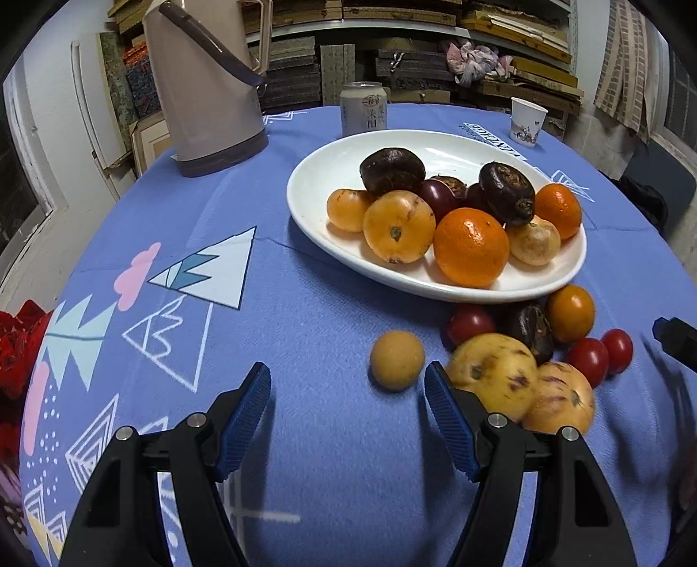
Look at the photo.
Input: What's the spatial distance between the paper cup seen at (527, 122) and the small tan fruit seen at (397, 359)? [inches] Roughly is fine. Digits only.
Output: 19
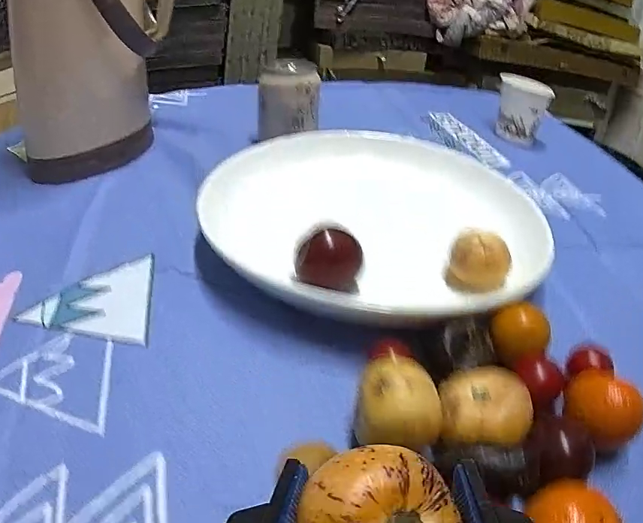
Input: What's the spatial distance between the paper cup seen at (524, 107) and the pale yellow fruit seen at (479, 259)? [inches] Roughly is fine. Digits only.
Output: 15
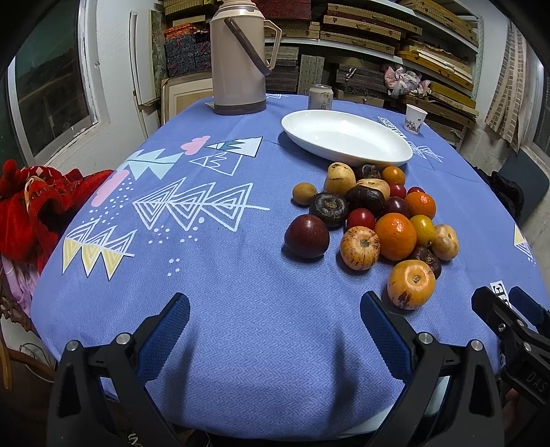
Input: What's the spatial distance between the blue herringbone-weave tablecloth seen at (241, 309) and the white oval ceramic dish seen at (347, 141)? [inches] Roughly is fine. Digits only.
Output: 15
